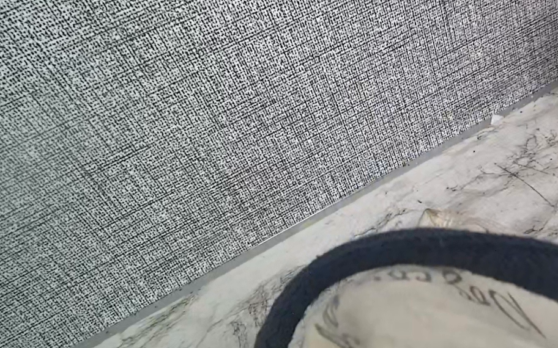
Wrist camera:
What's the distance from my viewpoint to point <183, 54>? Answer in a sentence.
I'd say 492 mm.
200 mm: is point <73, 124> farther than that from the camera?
Yes.
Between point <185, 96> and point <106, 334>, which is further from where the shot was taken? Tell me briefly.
Looks like point <106, 334>.
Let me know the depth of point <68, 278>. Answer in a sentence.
It's 587 mm away.
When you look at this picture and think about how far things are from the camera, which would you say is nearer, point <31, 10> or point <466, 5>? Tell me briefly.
Point <31, 10>, it seems.
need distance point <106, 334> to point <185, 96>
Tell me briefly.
Around 313 mm, point to point.
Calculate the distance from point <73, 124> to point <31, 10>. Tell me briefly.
approx 114 mm
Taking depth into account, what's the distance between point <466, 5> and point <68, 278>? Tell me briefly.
Estimated: 622 mm.
